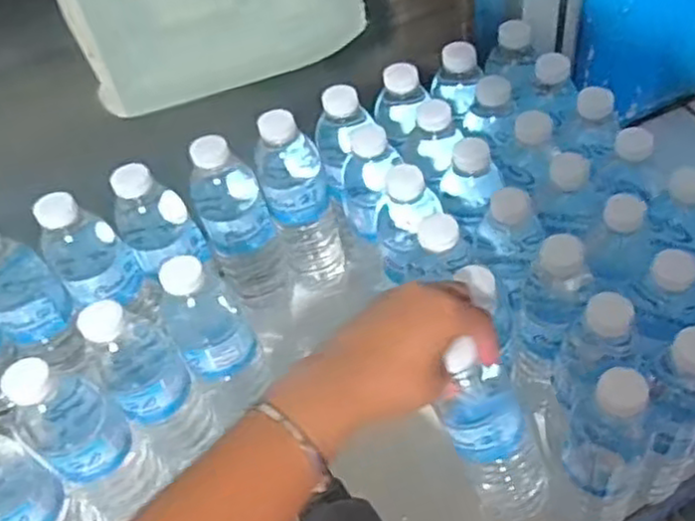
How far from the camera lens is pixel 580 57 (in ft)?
2.568

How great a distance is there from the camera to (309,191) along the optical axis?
67.7 centimetres

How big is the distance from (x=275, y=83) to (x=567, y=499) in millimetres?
476

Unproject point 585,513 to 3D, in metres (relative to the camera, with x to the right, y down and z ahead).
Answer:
(0.198, 0.209, 0.552)

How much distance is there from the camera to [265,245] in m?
0.713

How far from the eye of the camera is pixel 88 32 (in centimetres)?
58.8

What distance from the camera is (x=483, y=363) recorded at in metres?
0.459

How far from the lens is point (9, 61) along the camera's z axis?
2.356ft

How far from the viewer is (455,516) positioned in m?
0.588

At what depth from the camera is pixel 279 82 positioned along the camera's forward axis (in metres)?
0.728

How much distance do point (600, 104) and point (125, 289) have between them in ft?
1.465

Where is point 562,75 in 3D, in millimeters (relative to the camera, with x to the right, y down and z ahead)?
(201, -169, 648)

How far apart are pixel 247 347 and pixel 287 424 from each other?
0.842ft

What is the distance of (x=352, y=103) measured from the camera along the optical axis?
0.659 meters

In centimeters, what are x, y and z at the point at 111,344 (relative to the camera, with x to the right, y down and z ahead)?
(-16.4, 6.2, 53.4)
